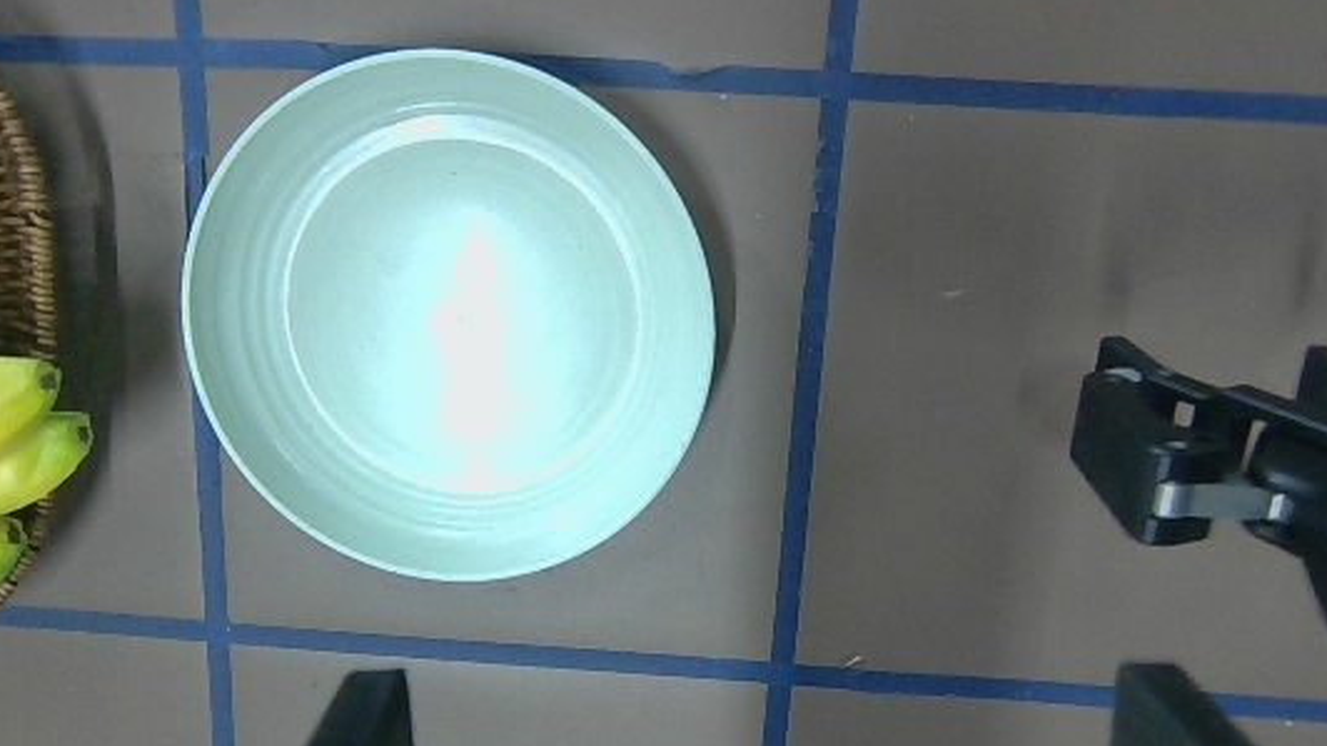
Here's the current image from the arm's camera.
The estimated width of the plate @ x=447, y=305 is 0.19 m.
